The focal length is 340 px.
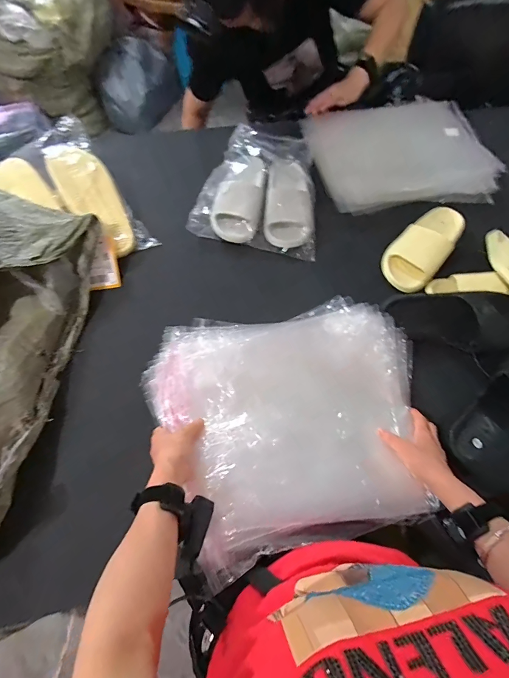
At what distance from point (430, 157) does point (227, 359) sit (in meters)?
0.88

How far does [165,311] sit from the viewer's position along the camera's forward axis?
74.0cm

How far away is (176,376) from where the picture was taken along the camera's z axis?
0.56m

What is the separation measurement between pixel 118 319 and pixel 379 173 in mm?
708

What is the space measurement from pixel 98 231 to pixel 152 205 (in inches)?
9.05

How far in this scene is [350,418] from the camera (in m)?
0.57

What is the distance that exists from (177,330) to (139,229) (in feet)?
0.94

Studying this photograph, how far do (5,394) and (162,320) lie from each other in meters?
0.31

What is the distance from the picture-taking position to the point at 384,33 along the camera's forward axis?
1038 millimetres

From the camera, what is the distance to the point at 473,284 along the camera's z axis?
0.69 m

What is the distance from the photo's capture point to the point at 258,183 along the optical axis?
0.83 meters

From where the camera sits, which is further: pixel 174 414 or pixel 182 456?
pixel 174 414

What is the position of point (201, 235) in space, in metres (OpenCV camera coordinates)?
(-0.118, -0.230, 0.766)

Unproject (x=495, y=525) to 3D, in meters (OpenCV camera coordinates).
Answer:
(0.290, 0.225, 0.413)

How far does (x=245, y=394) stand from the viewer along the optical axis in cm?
57.0

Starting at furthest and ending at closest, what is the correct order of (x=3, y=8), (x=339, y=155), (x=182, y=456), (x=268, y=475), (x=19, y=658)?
(x=3, y=8) > (x=19, y=658) > (x=339, y=155) > (x=268, y=475) > (x=182, y=456)

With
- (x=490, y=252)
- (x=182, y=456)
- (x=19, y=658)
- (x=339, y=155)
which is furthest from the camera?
(x=19, y=658)

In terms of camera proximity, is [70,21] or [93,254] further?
[70,21]

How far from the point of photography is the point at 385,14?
3.287 ft

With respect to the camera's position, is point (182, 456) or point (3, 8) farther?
point (3, 8)

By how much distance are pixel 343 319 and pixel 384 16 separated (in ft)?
3.33

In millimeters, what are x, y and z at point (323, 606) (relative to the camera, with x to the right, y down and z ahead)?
(44, 171, 219)

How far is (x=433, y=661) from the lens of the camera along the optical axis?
185 mm
